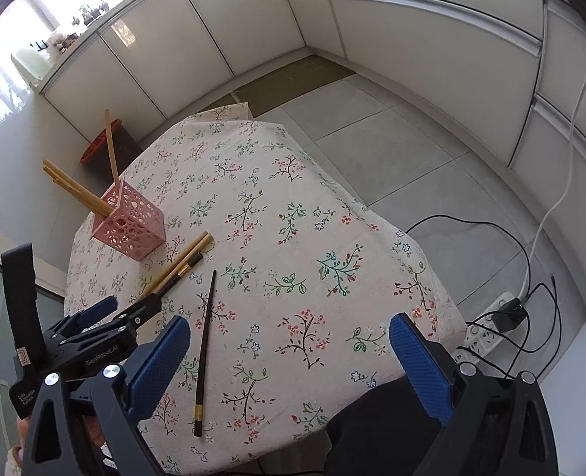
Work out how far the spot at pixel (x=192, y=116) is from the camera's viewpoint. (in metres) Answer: ~0.516 metres.
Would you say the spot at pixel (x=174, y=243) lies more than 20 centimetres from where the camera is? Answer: Yep.
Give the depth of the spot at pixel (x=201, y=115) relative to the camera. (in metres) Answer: ~0.533 metres.
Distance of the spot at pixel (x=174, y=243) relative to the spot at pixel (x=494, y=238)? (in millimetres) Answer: ~634 millimetres.
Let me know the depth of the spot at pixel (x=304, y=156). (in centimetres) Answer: ~35.7 centimetres.
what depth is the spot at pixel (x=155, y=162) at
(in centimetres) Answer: ~46.8 centimetres.
